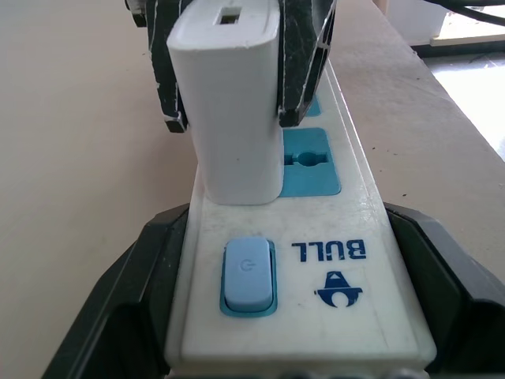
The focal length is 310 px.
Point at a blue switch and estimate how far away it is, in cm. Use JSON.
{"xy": [248, 276], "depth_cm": 7.4}
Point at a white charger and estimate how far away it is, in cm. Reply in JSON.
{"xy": [233, 118], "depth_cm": 6.9}
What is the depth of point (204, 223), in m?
0.090
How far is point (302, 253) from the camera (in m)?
0.082
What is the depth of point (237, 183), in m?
0.088
